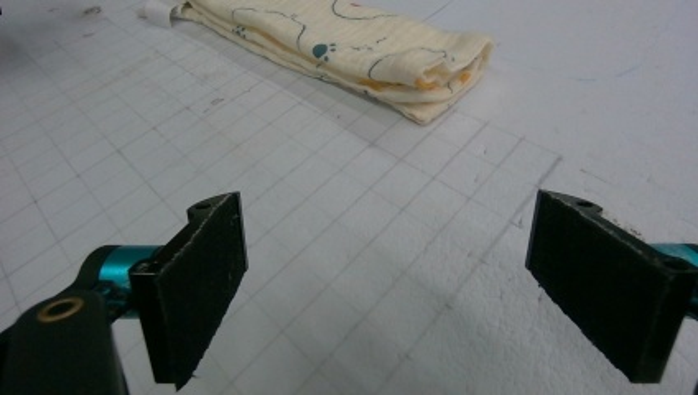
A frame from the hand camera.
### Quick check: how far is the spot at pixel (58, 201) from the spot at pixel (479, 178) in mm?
~218 mm

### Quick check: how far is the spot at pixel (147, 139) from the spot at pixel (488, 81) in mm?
~205 mm

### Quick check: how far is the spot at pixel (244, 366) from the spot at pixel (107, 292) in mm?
~73 mm

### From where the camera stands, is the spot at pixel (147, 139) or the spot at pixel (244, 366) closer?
The spot at pixel (244, 366), I think.

